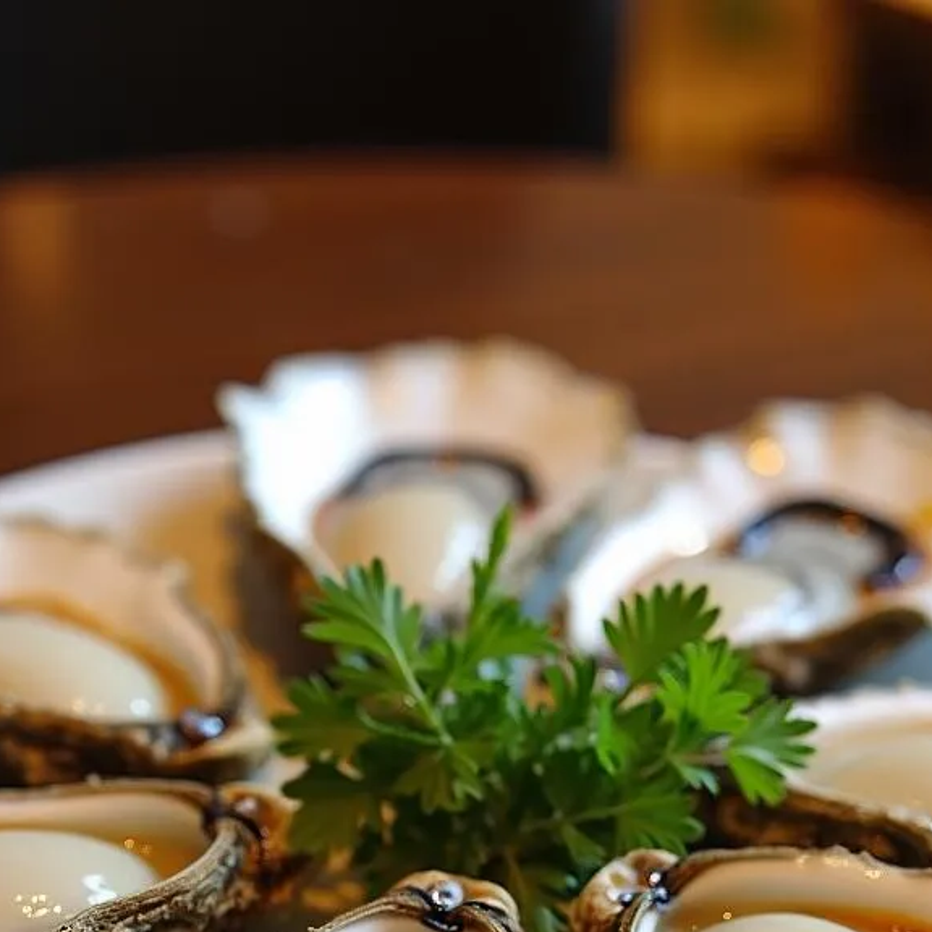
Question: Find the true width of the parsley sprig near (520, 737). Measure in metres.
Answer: I'd say 0.072 m.

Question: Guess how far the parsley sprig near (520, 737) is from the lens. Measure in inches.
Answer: Looks like 15.5 in.

